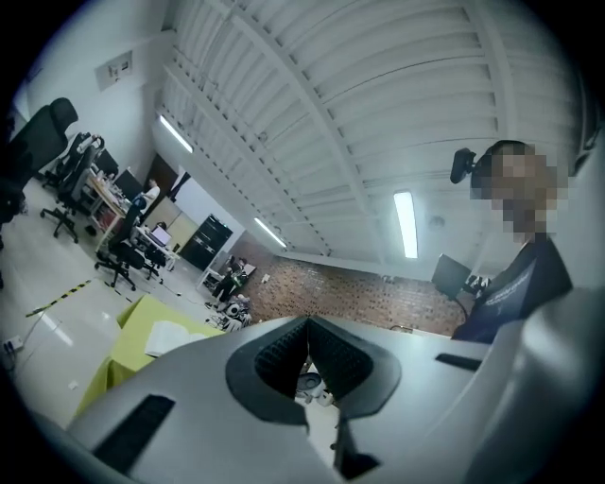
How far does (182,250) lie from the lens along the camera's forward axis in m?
6.786

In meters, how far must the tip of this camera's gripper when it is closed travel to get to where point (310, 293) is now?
3.441

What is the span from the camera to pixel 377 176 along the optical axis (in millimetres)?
1624

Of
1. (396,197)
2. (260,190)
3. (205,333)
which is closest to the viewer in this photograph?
(205,333)

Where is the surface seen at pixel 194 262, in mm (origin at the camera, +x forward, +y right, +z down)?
(7223, -6587, 976)

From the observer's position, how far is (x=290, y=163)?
2101mm

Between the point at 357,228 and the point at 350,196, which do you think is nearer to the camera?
the point at 350,196

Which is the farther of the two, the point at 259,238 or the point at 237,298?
the point at 259,238

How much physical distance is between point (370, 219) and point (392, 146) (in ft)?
3.591

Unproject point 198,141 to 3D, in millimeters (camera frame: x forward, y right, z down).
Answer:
(2514, -2557, -2510)

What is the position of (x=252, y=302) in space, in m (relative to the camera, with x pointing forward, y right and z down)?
(4.287, -1.698, 1.808)

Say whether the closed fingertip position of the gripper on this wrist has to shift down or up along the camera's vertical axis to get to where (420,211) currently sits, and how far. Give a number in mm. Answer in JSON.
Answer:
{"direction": "up", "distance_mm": 534}

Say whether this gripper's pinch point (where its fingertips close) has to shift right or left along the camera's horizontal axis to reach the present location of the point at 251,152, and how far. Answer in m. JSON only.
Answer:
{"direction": "left", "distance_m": 0.968}

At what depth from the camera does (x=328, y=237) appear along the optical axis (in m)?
3.414

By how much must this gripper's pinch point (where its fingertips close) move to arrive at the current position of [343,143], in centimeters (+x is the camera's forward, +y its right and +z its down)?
(134.1, 43.6, -126.3)

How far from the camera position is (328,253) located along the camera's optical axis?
153.28 inches

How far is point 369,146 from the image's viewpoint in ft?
4.513

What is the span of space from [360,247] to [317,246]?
3.558ft

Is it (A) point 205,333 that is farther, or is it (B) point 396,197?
(B) point 396,197

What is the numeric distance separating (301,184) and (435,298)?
3003 mm

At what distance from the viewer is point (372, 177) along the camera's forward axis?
1671 mm

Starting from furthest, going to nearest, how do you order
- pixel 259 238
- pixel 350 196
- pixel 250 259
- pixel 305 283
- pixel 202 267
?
pixel 202 267 > pixel 250 259 > pixel 259 238 > pixel 305 283 > pixel 350 196

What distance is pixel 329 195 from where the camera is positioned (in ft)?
7.549

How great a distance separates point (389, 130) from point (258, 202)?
10.814 feet

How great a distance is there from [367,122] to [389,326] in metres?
2.859

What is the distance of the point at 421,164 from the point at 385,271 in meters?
2.055

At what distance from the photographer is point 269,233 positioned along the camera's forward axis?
3.876 m
